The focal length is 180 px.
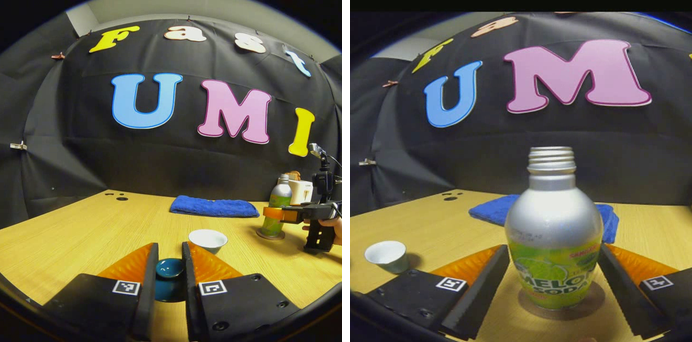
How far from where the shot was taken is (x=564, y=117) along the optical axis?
42.8cm

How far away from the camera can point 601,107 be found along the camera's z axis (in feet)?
1.221

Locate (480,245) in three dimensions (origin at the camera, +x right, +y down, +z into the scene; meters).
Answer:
(-0.092, 0.174, 0.328)

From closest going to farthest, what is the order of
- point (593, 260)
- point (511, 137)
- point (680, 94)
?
point (593, 260) → point (680, 94) → point (511, 137)

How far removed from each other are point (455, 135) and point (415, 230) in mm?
410

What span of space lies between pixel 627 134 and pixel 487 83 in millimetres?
464

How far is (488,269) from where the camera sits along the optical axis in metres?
0.105

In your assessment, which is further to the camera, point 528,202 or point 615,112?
point 615,112

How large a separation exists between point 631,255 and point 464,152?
0.638 m

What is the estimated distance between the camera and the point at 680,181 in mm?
312

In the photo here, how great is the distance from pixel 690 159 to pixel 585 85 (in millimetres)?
355

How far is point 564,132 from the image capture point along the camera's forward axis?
443 mm

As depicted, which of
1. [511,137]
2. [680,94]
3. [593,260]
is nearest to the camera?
[593,260]

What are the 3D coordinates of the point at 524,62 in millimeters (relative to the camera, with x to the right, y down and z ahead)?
(-9, -374, 427)

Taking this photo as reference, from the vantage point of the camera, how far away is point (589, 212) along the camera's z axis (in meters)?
0.109

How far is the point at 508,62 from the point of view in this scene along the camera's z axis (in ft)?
1.482

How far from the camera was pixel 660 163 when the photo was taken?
33.2 centimetres

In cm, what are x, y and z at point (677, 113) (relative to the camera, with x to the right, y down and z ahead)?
(36.7, -17.8, 26.9)

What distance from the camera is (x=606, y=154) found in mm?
404

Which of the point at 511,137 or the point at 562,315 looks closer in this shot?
the point at 562,315

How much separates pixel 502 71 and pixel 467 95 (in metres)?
0.157

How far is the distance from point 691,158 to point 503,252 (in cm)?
48.3

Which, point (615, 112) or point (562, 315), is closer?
point (562, 315)
